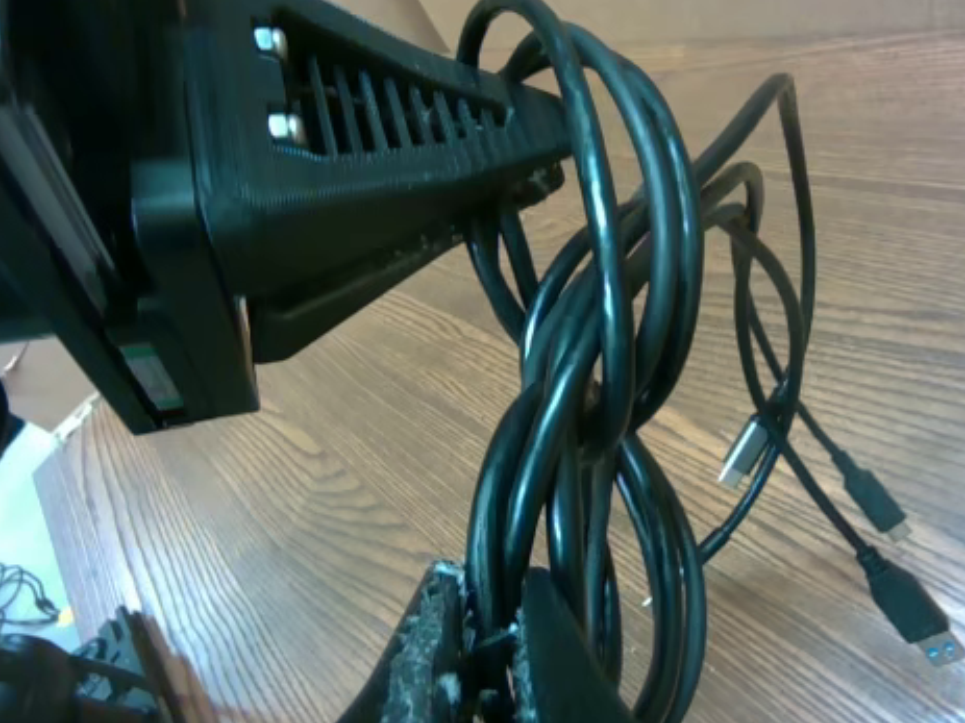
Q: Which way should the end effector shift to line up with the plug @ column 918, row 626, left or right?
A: right
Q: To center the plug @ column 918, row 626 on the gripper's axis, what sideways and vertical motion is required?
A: right 17.5 centimeters, down 15.7 centimeters
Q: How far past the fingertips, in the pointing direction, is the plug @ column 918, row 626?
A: about 14.5 centimeters
